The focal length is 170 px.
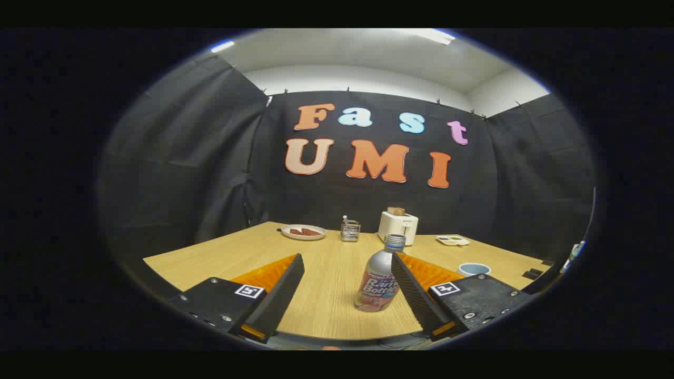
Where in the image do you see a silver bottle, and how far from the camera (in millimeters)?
[380,277], 203 millimeters

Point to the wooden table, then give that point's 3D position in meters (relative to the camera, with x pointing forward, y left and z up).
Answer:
(321, 295), at (0.285, 0.037, -0.221)

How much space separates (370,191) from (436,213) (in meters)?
0.380

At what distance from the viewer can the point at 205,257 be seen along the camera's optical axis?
0.327 metres

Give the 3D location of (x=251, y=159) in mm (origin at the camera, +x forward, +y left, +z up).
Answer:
(898, 521, 247)

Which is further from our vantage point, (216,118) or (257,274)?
(216,118)

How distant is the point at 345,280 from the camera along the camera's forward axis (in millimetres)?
357

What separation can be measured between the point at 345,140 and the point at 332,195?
1.104ft

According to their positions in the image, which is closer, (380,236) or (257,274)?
(257,274)

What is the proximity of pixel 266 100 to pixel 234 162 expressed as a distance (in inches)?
20.68

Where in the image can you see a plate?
(303, 232)

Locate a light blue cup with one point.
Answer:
[474, 269]

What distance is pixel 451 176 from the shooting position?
80.0 centimetres

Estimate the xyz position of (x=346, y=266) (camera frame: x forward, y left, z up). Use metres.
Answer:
(0.438, -0.018, -0.219)

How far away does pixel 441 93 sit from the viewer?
965 mm

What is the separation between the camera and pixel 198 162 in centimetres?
57.6

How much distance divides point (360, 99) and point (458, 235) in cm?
104.3

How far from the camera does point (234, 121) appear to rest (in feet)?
2.342

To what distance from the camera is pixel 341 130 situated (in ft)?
2.814

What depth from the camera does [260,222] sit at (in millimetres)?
894

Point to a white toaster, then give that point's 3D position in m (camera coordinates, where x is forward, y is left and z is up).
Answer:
(398, 226), at (0.606, -0.215, -0.128)

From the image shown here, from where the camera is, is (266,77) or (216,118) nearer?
(216,118)

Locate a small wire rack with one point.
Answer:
[350,230]
